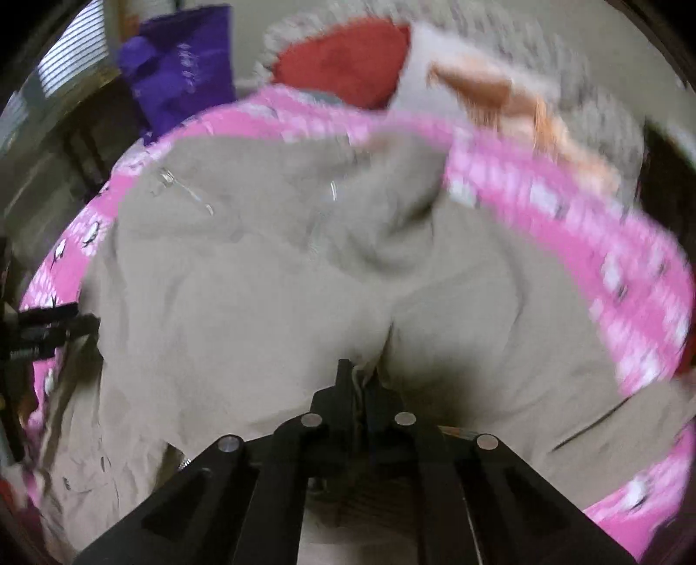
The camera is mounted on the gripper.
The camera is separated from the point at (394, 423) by 7.7 centimetres.
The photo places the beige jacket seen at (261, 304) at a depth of 17.1 centimetres.
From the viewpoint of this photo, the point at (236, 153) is 21.0 centimetres away.
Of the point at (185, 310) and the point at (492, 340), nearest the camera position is the point at (492, 340).
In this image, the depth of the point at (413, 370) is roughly 14.9 centimetres.
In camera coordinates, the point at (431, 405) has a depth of 14.0 centimetres.
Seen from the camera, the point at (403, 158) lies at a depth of 14.9 centimetres.
